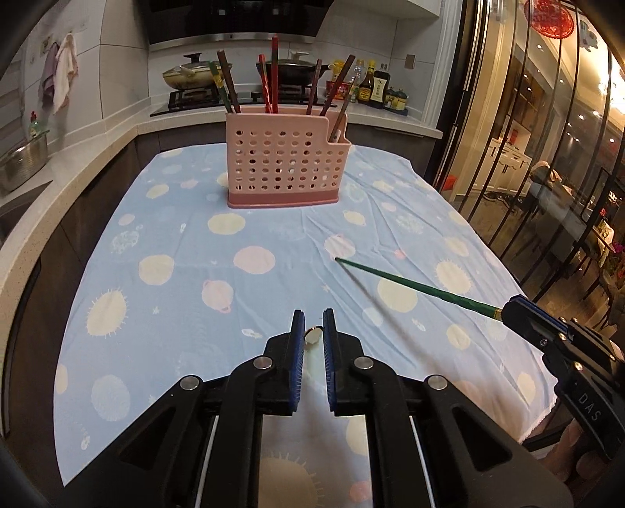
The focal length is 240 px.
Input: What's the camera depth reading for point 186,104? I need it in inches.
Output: 29.0 inches
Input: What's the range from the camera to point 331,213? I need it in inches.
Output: 14.6 inches
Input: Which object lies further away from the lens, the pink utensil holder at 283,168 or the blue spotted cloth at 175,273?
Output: The pink utensil holder
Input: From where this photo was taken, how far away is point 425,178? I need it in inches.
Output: 45.6 inches
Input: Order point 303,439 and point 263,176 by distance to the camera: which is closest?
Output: Point 303,439
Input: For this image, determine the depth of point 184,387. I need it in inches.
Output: 2.4 inches
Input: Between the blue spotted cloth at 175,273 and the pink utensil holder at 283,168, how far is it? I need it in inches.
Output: 8.0 inches
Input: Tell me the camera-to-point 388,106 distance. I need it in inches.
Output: 43.4 inches
